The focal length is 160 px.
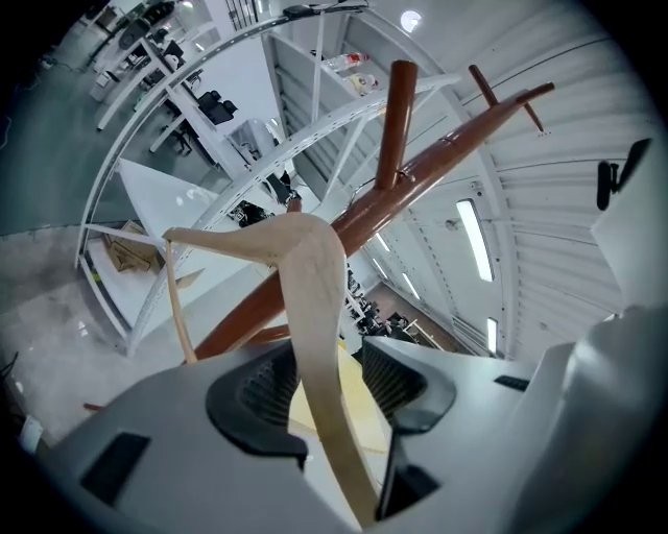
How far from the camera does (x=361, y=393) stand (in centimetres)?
72.3

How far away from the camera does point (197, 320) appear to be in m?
0.852

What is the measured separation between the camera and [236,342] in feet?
0.418

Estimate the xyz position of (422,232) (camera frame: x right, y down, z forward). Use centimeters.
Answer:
(185.1, -67.1, 294.3)

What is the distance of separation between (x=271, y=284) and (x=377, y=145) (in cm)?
123.9

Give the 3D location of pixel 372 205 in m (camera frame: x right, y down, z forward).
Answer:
(0.030, -0.045, 0.113)

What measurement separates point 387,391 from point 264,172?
43.5 centimetres

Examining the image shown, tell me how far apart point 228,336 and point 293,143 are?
1.296ft

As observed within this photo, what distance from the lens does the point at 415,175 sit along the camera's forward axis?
0.364ft

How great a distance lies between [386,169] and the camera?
0.100 metres

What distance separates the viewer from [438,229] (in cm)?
243.0

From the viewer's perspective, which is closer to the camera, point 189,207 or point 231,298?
point 189,207

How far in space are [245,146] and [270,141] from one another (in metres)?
0.149

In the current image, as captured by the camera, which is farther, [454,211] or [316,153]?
[454,211]

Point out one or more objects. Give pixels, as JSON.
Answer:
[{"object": "hanger", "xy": [313, 302]}]

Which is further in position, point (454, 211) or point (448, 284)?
point (448, 284)

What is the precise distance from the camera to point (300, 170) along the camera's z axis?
1610 millimetres

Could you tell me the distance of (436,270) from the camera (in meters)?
3.144
